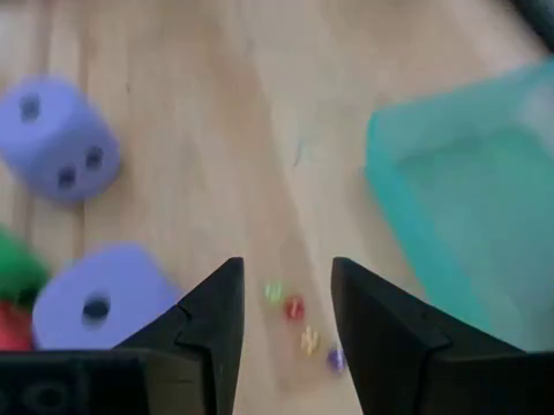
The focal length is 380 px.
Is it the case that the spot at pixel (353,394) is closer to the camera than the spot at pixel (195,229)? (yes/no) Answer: Yes
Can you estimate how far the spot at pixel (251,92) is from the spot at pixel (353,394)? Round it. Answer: About 30 centimeters
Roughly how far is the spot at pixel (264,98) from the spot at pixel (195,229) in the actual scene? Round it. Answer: About 16 centimeters
